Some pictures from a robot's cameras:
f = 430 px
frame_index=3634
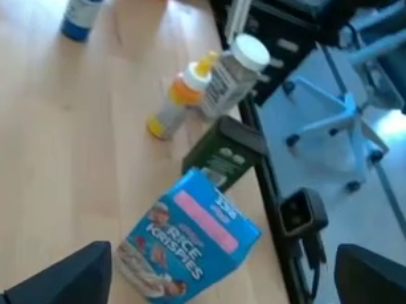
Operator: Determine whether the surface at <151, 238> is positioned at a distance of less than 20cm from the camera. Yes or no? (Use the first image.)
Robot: no
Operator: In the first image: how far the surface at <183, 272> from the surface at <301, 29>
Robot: ~63.0cm
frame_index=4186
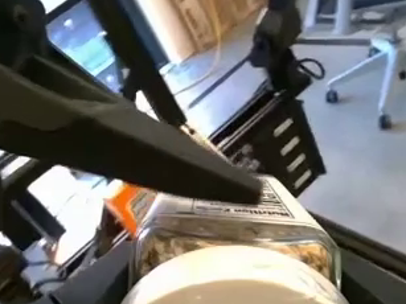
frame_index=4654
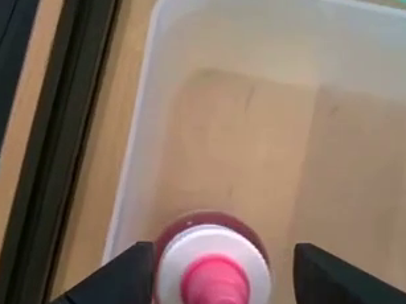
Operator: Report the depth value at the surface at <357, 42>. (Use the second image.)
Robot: ~265.1cm
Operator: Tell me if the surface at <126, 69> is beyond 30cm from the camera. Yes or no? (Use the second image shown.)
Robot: yes
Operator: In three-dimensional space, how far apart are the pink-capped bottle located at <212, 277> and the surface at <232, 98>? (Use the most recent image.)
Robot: ~12.1cm
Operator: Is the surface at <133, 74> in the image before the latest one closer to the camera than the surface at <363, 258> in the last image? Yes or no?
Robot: no
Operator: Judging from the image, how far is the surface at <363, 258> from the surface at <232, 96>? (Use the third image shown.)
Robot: ~9.5cm
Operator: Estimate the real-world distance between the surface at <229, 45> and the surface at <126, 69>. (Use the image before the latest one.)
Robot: ~301.4cm
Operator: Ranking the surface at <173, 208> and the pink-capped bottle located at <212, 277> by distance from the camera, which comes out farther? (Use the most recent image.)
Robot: the surface at <173, 208>
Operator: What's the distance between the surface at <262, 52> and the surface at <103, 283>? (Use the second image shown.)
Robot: ~73.8cm
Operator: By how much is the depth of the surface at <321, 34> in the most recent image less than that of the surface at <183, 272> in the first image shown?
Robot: 11.7cm
